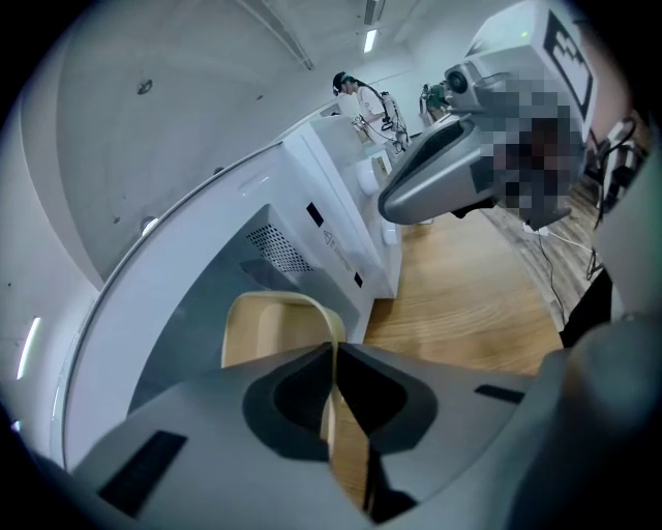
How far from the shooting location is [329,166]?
0.11 m

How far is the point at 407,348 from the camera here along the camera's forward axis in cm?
20.2

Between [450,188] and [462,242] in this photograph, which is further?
[462,242]

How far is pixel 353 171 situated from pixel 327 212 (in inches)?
1.87

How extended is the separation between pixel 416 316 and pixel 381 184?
200 millimetres

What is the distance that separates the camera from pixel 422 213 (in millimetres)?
97

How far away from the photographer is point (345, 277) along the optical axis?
0.19 m

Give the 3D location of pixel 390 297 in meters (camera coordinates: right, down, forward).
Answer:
(0.096, 0.054, 0.248)

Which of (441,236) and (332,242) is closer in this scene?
(332,242)

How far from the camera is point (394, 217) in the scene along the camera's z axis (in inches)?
4.22

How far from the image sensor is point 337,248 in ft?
0.56

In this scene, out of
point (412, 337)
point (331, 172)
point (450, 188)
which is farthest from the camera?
point (412, 337)

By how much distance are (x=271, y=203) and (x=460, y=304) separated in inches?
10.85

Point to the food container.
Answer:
[273,328]

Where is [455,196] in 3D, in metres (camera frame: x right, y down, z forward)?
(0.077, -0.043, 0.078)

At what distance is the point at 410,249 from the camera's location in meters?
0.30

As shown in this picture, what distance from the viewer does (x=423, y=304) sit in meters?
0.23
